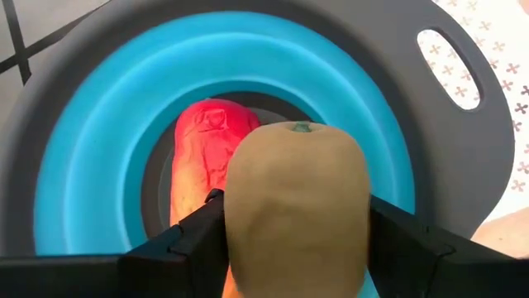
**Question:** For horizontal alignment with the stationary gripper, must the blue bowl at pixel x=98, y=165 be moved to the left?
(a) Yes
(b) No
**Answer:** b

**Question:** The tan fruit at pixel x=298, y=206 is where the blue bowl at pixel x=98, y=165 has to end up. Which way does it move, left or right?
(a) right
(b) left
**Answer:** a

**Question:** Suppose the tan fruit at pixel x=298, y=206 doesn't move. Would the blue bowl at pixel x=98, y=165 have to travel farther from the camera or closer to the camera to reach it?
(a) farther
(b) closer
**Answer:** b

